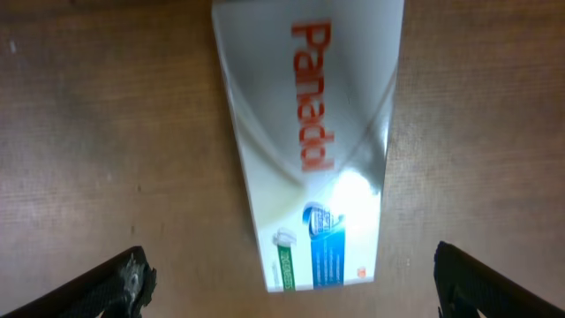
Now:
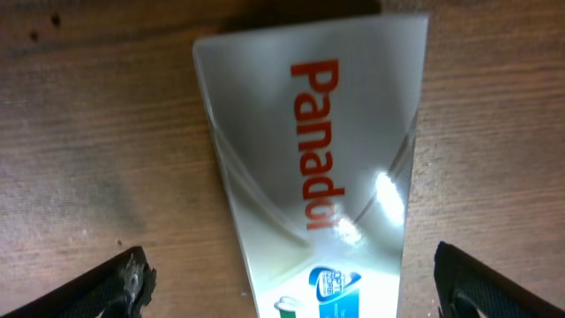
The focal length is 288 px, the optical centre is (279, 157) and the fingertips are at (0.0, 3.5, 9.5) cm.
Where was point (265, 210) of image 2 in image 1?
[267, 151]
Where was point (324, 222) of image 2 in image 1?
[316, 165]
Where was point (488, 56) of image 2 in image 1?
[464, 28]
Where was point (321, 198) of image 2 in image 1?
[314, 143]
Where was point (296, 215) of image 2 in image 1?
[293, 157]
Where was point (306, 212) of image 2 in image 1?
[302, 155]
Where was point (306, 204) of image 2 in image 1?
[302, 148]
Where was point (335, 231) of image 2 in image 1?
[325, 174]
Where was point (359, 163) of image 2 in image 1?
[347, 114]
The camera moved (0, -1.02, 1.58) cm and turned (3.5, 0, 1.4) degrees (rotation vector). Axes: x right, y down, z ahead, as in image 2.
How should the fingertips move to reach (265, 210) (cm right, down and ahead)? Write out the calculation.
Same point in image 1: (267, 151)
Lens distortion: small
With the camera's turn undone = (267, 151) rotated by (-3.5, 0, -1.4) degrees = (267, 169)
Disparity in y = 169 - 210 = -41 px
Pixels from centre = 169 - 157 = 12 px
Depth = (focal length * move down - pixels from centre * move ahead) / disparity = (288 * (-1.02) - 12 * 1.58) / (-41) = (-293.76 - 18.96) / (-41) = -312.72 / (-41) = 7.6 cm
Right of the camera = (x - centre x) * depth / focal length = (265 - 279) * 7.6 / 288 = -0.4 cm
Down from the camera = (y - centre y) * depth / focal length = (210 - 157) * 7.6 / 288 = 1.4 cm
Offset = (right, down, depth) - fingertips = (-0.4, 1.4, 7.6) - (0.0, 3.5, 9.5) = (-0.4, -2.1, -1.9) cm
Between the fingers? no
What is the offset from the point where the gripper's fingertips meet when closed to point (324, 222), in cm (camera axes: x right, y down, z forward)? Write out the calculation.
Same point in image 1: (316, 165)
Lens distortion: small
With the camera's turn undone = (316, 165) rotated by (-3.5, 0, -1.4) degrees = (317, 182)
Disparity in y = 182 - 222 = -40 px
Pixels from centre = 182 - 157 = 25 px
Depth = (focal length * move down - pixels from centre * move ahead) / disparity = (288 * (-1.02) - 25 * 1.58) / (-40) = (-293.76 - 39.5) / (-40) = -333.26 / (-40) = 8.3 cm
Right of the camera = (x - centre x) * depth / focal length = (324 - 279) * 8.3 / 288 = 1.3 cm
Down from the camera = (y - centre y) * depth / focal length = (222 - 157) * 8.3 / 288 = 1.9 cm
Offset = (right, down, depth) - fingertips = (1.3, 1.9, 8.3) - (0.0, 3.5, 9.5) = (1.3, -1.6, -1.2) cm
Between the fingers? no
